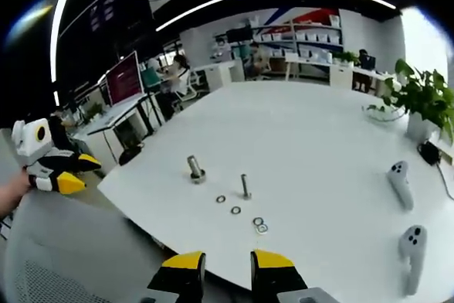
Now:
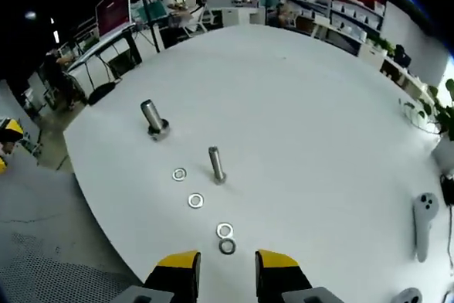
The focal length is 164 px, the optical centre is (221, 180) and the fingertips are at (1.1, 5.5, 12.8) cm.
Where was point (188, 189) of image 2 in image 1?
[229, 206]
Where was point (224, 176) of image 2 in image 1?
[250, 194]
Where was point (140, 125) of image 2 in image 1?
[181, 175]
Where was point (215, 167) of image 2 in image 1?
[245, 188]
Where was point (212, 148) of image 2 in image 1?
[243, 175]
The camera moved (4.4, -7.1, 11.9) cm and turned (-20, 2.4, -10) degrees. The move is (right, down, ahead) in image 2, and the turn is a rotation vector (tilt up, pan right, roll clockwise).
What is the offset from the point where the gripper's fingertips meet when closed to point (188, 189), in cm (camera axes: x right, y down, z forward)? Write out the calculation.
In image 1: (229, 206)
Lens distortion: small
Without the rotation = (229, 206) rotated by (20, -2.4, 10) degrees = (223, 149)
Parallax in y = 149 - 189 = -40 px
Pixels from centre = 149 - 180 = -31 px
Depth = (focal length * move down - pixels from centre * move ahead) / parallax = (164 * (-7.1) - (-31) * 11.9) / (-40) = (-1164.4 - (-368.9)) / (-40) = -795.5 / (-40) = 19.9 cm
Right of the camera = (x - centre x) * depth / focal length = (188 - 221) * 19.9 / 164 = -4.0 cm
Down from the camera = (y - centre y) * depth / focal length = (189 - 180) * 19.9 / 164 = 1.1 cm
From the fingertips = (right, down, depth) - fingertips = (-4.0, 1.1, 19.9) - (1.1, 5.5, 12.8) = (-5.1, -4.4, 7.1) cm
Between the fingers? no
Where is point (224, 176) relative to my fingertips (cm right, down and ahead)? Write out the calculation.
In image 1: (250, 194)
Lens distortion: small
Without the rotation = (250, 194) rotated by (20, -2.4, 10) degrees = (246, 141)
Parallax in y = 141 - 176 = -35 px
Pixels from centre = 141 - 180 = -39 px
Depth = (focal length * move down - pixels from centre * move ahead) / parallax = (164 * (-7.1) - (-39) * 11.9) / (-35) = (-1164.4 - (-464.1)) / (-35) = -700.3 / (-35) = 20.0 cm
Right of the camera = (x - centre x) * depth / focal length = (224 - 221) * 20.0 / 164 = 0.4 cm
Down from the camera = (y - centre y) * depth / focal length = (176 - 180) * 20.0 / 164 = -0.5 cm
From the fingertips = (right, down, depth) - fingertips = (0.4, -0.5, 20.0) - (1.1, 5.5, 12.8) = (-0.7, -6.0, 7.2) cm
Between the fingers? no
